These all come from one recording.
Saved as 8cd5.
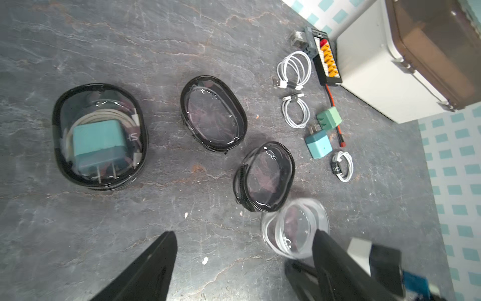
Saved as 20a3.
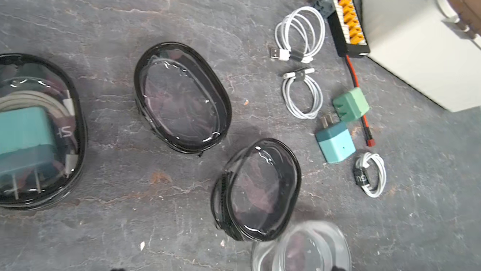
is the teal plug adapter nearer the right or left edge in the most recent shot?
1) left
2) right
2
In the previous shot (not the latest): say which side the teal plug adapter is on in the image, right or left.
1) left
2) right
2
